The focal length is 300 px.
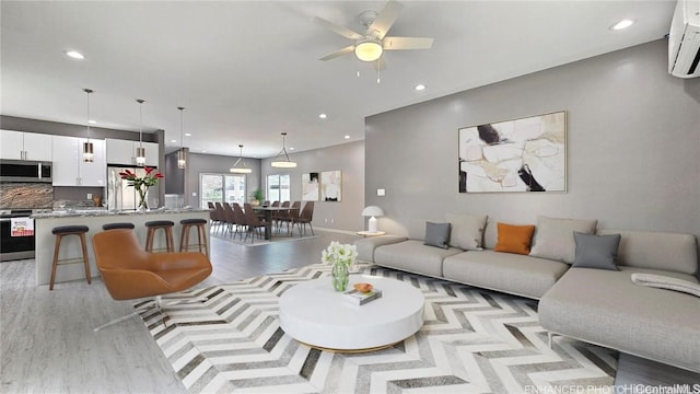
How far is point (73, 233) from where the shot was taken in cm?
399

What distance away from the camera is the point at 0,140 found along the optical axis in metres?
5.46

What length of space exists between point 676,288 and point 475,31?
2.63 m

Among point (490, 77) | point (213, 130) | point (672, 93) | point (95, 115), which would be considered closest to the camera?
point (672, 93)

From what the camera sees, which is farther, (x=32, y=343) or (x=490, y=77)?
(x=490, y=77)

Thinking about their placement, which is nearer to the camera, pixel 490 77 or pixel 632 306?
pixel 632 306

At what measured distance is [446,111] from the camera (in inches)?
189

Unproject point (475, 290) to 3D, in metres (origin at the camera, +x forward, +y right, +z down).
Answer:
(3.67, 1.51, 1.13)

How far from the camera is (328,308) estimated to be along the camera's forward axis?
7.80 ft

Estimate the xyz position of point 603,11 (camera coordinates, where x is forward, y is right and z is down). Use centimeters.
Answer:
(258, 215, -157)

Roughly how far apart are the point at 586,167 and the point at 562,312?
2171 mm

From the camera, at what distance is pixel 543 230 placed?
11.7 feet

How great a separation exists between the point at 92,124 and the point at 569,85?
8.64 meters

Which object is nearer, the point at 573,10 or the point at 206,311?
the point at 573,10

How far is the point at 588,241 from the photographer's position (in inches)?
121

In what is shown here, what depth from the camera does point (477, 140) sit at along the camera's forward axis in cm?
444

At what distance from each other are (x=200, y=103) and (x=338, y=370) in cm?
480

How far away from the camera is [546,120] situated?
12.5 ft

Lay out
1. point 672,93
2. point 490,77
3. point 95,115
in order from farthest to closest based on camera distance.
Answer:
point 95,115 > point 490,77 > point 672,93

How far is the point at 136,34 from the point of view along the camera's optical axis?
290 cm

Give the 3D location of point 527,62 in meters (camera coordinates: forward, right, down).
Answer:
(3.62, 2.12, -1.59)

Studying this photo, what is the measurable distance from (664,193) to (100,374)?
511cm

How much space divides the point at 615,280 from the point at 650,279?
0.22 meters
